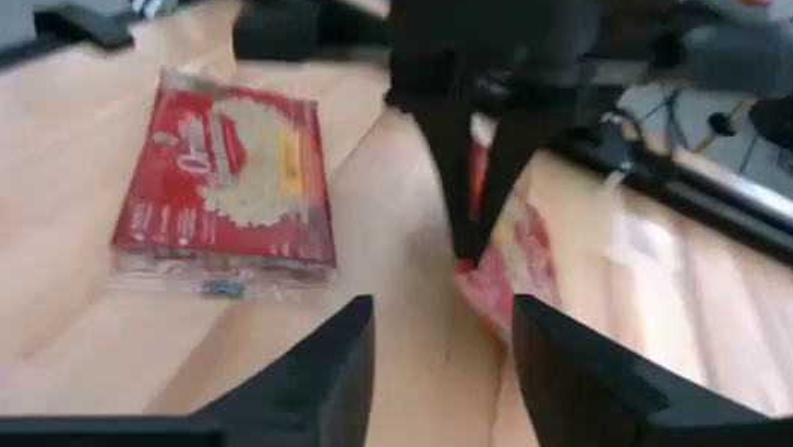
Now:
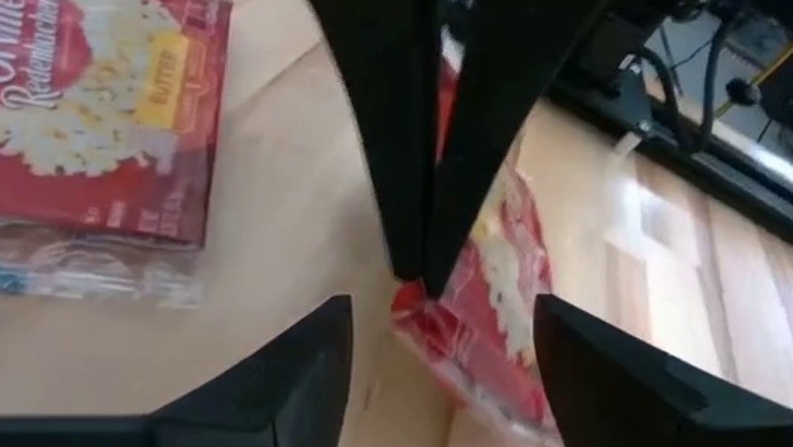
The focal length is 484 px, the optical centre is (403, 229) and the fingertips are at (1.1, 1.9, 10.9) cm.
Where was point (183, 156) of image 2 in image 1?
[313, 211]
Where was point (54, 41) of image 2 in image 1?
[224, 143]
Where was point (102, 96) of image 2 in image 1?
[260, 176]
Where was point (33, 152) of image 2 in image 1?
[234, 214]
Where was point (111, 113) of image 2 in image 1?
[268, 186]
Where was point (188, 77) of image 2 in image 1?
[303, 158]
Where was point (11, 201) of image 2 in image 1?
[230, 244]
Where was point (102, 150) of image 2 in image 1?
[269, 210]
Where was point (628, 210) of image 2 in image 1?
[618, 231]
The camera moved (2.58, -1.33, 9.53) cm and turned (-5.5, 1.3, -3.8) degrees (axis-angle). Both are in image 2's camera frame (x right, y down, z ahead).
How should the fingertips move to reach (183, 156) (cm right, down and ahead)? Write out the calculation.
Same point in image 1: (313, 211)
Lens distortion: small
Without the rotation = (313, 211) rotated by (5.5, -1.3, 3.8) degrees = (304, 158)
Shift in x = 304 - 183 = 121 px
Pixels from centre = 304 - 403 = -99 px
Depth = (focal length × move right - pixels from centre × move ahead) / shift = (484 × 2.58 - (-99) × 9.53) / 121 = (1248.72 - (-943.47)) / 121 = 2192.19 / 121 = 18.1 cm
Right of the camera = (x - centre x) × depth / focal length = (183 - 403) × 18.1 / 484 = -8.2 cm
Down from the camera = (y - centre y) × depth / focal length = (156 - 229) × 18.1 / 484 = -2.7 cm
From the fingertips = (right, down, depth) - fingertips = (-8.2, -2.7, 18.1) - (1.1, 1.9, 10.9) = (-9.3, -4.6, 7.2) cm
Between the fingers? no
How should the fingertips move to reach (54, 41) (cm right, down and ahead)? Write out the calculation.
Same point in image 1: (224, 143)
Lens distortion: small
Without the rotation = (224, 143) rotated by (5.5, -1.3, 3.8) degrees = (215, 81)
Shift in x = 215 - 54 = 161 px
Pixels from centre = 215 - 403 = -188 px
Depth = (focal length × move right - pixels from centre × move ahead) / shift = (484 × 2.58 - (-188) × 9.53) / 161 = (1248.72 - (-1791.64)) / 161 = 3040.36 / 161 = 18.9 cm
Right of the camera ≈ -13.8 cm
Down from the camera ≈ -7.5 cm
From the fingertips = (right, down, depth) - fingertips = (-13.8, -7.5, 18.9) - (1.1, 1.9, 10.9) = (-14.9, -9.4, 8.0) cm
Between the fingers? no
